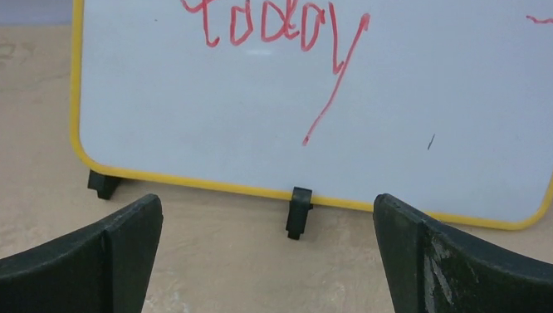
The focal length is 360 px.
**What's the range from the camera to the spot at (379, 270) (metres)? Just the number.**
0.250

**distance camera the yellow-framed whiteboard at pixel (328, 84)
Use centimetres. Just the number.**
24.0

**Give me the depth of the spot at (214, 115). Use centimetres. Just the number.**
24.0

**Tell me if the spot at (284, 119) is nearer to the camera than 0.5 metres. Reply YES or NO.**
YES

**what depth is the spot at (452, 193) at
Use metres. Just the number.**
0.262

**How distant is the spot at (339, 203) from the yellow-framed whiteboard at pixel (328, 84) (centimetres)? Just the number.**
8.5

